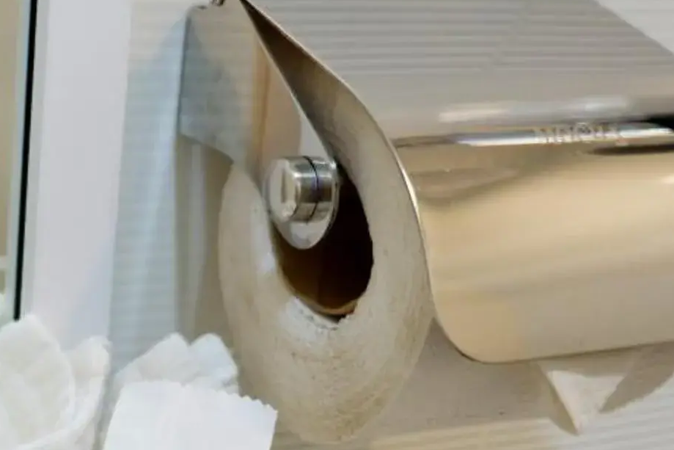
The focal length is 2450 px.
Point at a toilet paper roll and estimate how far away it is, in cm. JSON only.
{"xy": [385, 318], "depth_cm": 58.9}
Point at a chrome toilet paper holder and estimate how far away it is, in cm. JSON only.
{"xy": [497, 160], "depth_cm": 58.9}
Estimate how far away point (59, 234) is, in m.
0.634
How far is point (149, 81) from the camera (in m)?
0.629
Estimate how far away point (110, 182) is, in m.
0.633
